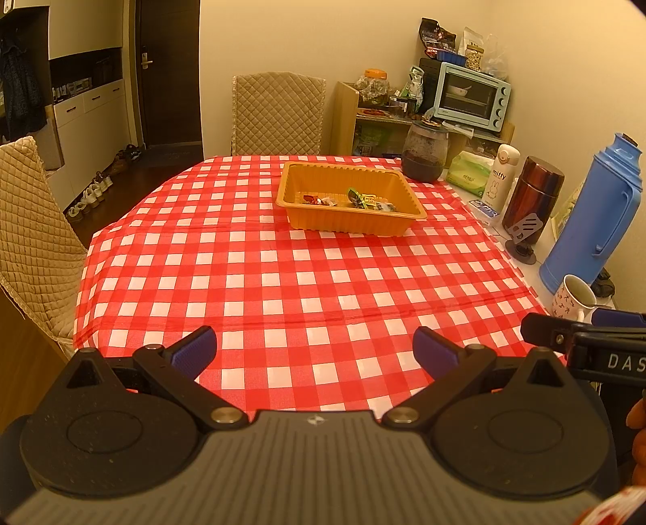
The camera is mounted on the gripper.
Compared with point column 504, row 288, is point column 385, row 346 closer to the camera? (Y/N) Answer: Y
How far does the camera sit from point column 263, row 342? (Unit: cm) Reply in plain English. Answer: The distance from the camera to point column 263, row 342 is 36.9 centimetres.
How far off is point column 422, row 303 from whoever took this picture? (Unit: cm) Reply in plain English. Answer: Point column 422, row 303 has a depth from the camera of 44.2 centimetres.
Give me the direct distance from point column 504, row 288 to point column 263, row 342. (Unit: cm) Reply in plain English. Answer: As the crow flies, point column 504, row 288 to point column 263, row 342 is 43.5 centimetres.
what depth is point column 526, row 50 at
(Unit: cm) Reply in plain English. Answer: The camera sees point column 526, row 50 at a depth of 96.0 centimetres.
